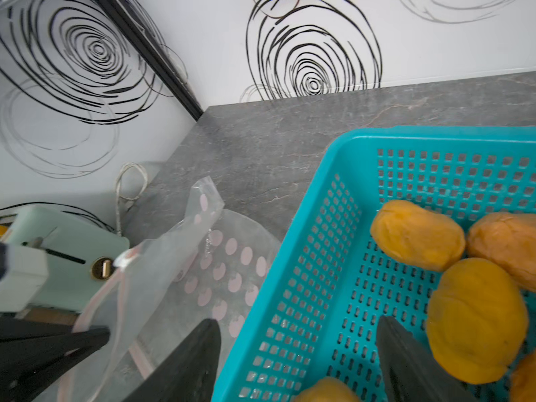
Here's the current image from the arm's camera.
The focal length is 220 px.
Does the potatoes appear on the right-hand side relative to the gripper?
Yes.
